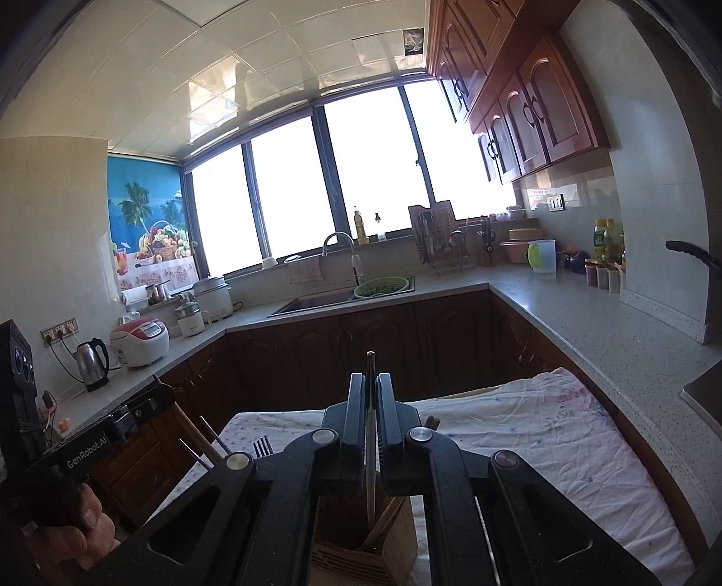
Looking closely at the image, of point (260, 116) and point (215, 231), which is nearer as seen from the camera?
point (260, 116)

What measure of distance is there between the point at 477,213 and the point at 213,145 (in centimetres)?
225.9

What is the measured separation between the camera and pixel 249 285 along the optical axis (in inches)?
78.36

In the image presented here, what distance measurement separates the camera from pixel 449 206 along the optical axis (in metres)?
1.578

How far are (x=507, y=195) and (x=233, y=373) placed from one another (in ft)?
6.992

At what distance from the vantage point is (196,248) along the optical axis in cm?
209.6

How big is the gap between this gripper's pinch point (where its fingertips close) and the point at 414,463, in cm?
6.2

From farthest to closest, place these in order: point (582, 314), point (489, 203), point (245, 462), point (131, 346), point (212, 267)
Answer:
point (212, 267) → point (489, 203) → point (131, 346) → point (582, 314) → point (245, 462)

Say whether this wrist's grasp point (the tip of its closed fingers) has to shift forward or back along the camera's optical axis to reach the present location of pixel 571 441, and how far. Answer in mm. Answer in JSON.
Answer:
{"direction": "forward", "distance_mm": 175}

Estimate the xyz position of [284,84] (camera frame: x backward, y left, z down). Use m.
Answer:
(-1.392, 0.567, -1.558)

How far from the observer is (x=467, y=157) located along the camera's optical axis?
1.667 meters

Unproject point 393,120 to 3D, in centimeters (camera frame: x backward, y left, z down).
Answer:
(-168.5, -19.2, -137.9)

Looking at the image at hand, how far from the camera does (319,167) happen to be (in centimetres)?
186.3

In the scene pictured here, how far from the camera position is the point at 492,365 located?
1267 millimetres

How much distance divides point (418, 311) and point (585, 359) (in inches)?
34.37

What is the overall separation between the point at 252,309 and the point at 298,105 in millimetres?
1622

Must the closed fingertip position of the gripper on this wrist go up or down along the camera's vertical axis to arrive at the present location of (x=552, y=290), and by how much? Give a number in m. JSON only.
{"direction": "up", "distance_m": 0.103}

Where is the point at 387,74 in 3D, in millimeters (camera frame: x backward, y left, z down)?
(-1501, -155, -1739)

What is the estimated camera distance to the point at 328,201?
1.923 metres

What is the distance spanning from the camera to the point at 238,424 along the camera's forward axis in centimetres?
57.2

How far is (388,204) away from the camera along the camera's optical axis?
1.851 metres

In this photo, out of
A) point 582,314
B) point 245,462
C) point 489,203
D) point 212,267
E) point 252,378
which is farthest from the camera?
point 212,267

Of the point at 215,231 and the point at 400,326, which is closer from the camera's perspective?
the point at 400,326

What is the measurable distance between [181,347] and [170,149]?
178.3 centimetres

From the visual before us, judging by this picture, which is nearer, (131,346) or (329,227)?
(131,346)

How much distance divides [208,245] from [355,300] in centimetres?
164.5

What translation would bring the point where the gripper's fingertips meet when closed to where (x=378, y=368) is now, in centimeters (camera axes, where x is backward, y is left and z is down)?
(-124.3, -5.9, 26.1)
